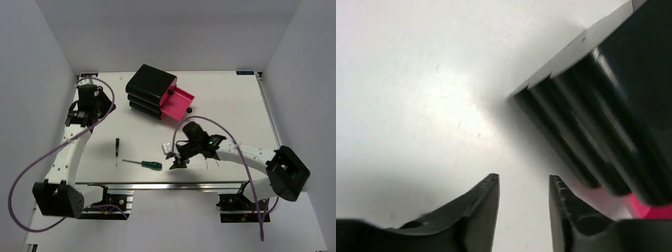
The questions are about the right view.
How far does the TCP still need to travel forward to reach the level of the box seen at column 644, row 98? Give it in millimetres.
I'd say 105 mm.

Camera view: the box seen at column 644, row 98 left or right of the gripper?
Should be right.

